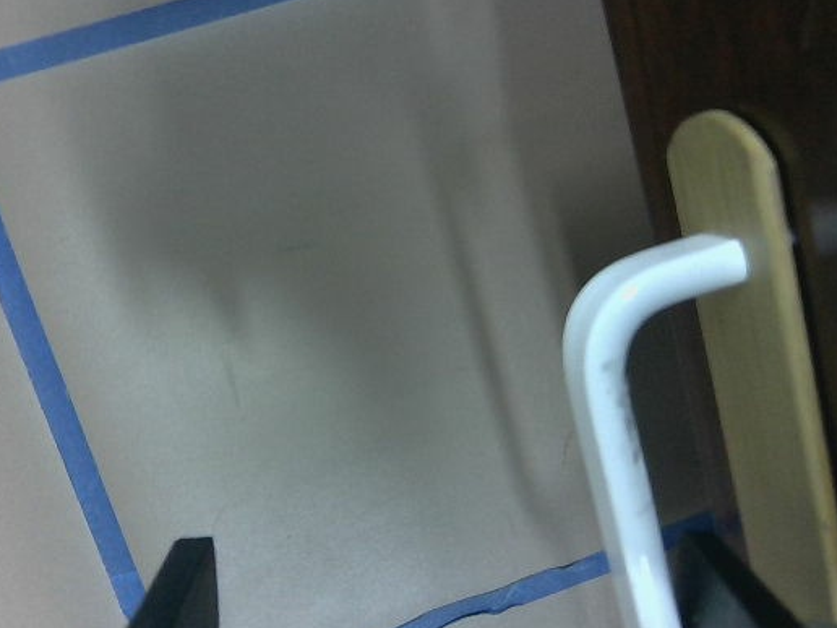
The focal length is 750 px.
claw alignment to the white bent handle at (620,422): Right by 1.5 inches and up by 1.1 inches.
